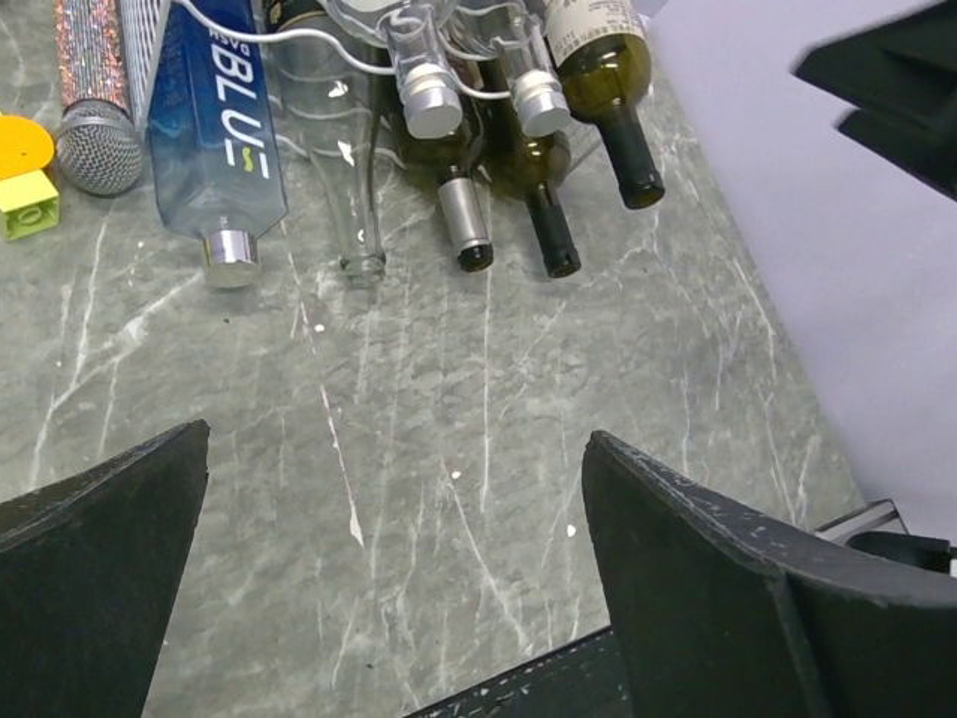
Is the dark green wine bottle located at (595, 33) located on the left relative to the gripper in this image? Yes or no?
no
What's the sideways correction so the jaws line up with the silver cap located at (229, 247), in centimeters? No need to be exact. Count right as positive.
-11
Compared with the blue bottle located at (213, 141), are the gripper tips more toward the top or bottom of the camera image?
bottom
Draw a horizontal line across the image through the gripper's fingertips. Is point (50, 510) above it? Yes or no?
no
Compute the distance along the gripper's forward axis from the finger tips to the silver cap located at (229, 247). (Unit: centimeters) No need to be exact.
21
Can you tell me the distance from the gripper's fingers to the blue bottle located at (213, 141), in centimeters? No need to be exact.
29
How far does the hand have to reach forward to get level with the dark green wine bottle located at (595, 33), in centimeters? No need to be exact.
40
